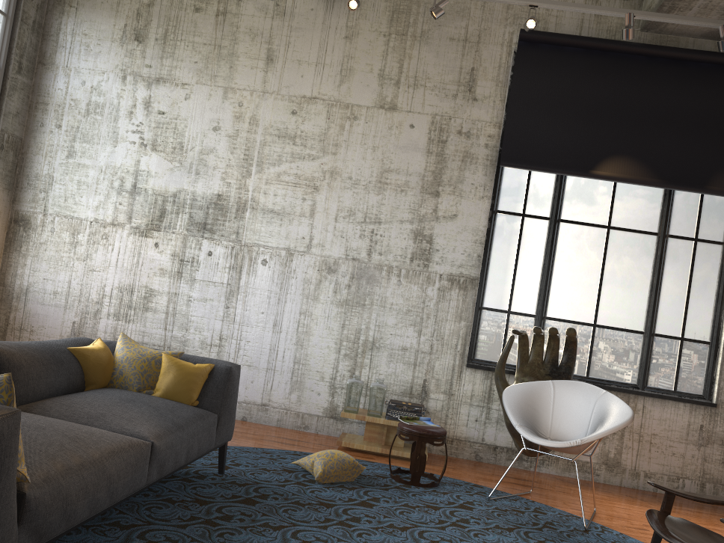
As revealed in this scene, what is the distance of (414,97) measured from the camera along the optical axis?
7.09 meters

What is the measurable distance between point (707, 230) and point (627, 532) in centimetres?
343

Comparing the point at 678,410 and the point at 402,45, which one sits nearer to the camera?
the point at 678,410

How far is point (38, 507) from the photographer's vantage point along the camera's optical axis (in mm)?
2438

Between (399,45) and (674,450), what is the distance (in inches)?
199

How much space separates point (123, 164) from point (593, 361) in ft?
17.9

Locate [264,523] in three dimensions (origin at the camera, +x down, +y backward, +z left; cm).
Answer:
(149, -389, 58)

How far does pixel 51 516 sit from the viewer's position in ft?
8.25

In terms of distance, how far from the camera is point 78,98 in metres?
7.40

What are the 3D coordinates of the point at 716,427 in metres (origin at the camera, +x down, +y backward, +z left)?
(1.57, -6.58, -3.56)

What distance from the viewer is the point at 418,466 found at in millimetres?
5745

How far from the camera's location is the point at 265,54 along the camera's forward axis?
23.8 ft

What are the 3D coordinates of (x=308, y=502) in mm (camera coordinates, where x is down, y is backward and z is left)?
(1561, -4447, 362)

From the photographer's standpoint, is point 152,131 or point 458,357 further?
point 152,131

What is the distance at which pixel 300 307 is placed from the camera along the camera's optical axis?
703 cm

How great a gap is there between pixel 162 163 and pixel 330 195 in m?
1.88

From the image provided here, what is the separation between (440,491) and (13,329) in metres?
5.00

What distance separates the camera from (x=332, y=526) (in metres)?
4.03

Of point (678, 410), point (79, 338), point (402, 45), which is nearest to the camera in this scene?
point (79, 338)

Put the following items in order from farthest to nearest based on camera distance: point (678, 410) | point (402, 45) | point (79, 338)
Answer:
1. point (402, 45)
2. point (678, 410)
3. point (79, 338)

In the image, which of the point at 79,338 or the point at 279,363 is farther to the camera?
the point at 279,363

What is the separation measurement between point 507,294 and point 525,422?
6.21 feet

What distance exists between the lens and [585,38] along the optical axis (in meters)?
6.84
